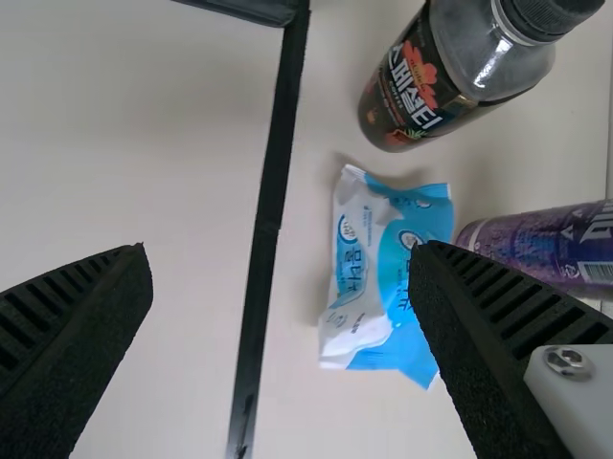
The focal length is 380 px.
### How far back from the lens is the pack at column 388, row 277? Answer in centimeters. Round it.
23 cm

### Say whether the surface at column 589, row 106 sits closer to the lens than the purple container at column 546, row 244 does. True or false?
false

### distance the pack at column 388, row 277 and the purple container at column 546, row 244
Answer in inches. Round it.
4 in

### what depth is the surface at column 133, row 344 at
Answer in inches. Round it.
10 in

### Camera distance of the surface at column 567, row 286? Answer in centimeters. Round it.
22 cm

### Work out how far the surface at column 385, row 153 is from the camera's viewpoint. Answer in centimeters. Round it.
30 cm

